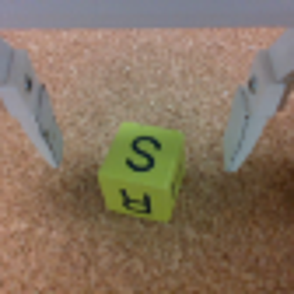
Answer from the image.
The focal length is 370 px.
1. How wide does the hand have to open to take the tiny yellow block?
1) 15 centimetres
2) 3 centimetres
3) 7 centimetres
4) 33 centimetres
2
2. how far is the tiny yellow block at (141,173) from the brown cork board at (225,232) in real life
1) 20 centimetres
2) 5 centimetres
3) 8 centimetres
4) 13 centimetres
2
